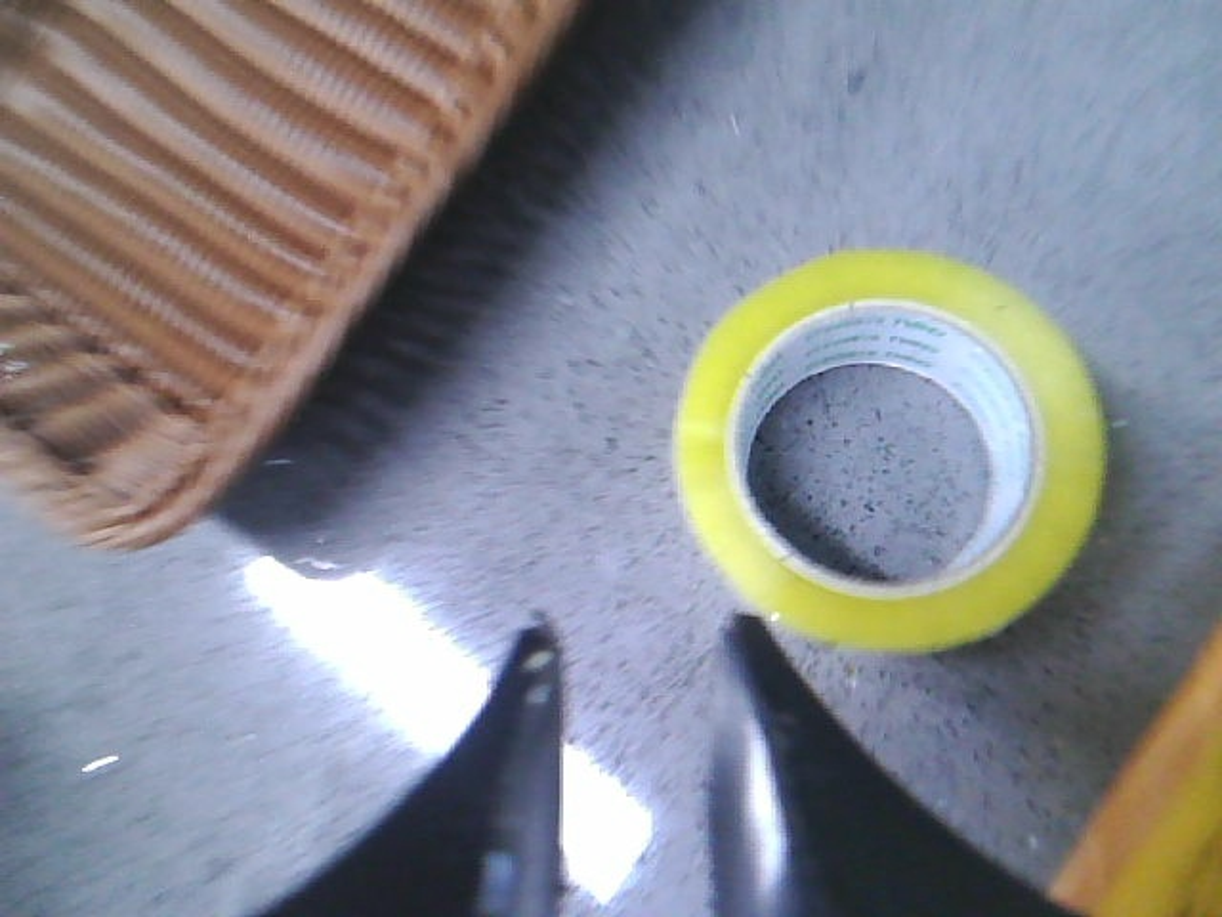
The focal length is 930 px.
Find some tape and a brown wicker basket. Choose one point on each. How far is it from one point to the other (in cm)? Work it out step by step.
Tape: pixel (930, 316), depth ≈ 26.3 cm
Brown wicker basket: pixel (222, 167), depth ≈ 35.0 cm
Difference across the image ≈ 24.4 cm
Depth difference = 35.0 − 26.3 = 8.7 cm
Straight-line distance = √(difference across the image² + depth difference²) = √(24.4² + 8.7²) = 25.9 cm
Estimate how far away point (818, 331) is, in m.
0.276
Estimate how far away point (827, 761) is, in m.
0.080
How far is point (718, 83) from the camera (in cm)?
33.6
